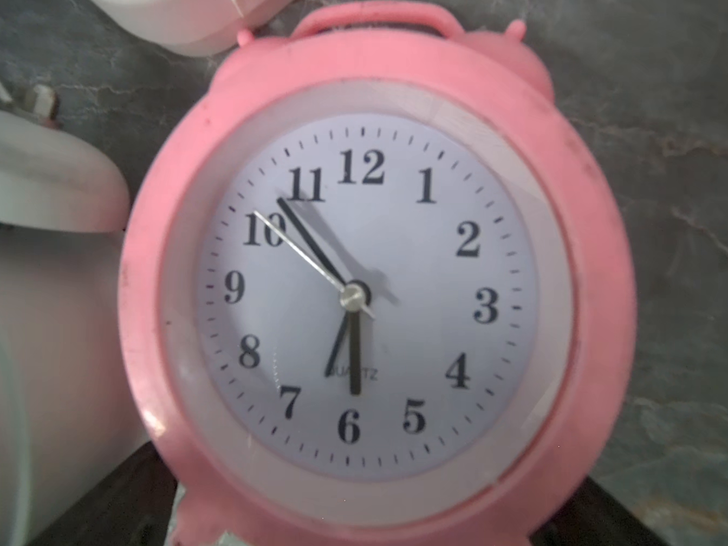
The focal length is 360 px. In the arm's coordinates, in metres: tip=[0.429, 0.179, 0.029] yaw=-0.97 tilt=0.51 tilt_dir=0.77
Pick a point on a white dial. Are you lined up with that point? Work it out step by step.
White dial: at (410, 220)
Where the gripper would land: (345, 456)
Offset right in the image ≈ 0.015 m
Offset up in the image ≈ 0.057 m
Image right, in the arm's axes = (cos(yaw), sin(yaw)) = (cos(-0.97), sin(-0.97)) = (0.565, -0.825)
Image up, in the arm's axes = (-sin(yaw), cos(yaw)) = (0.825, 0.565)
Move = offset right * image right + offset up * image up = 0.015 * (0.565, -0.825) + 0.057 * (0.825, 0.565) = (0.055, 0.020) m
Goal = tip + move = (0.429, 0.179) + (0.055, 0.020) = (0.484, 0.199) m
Length of the move = sqrt(0.055^2 + 0.020^2) = 0.059 m
Lined up (within 0.02 m)? 0.059 >= 0.02, so no
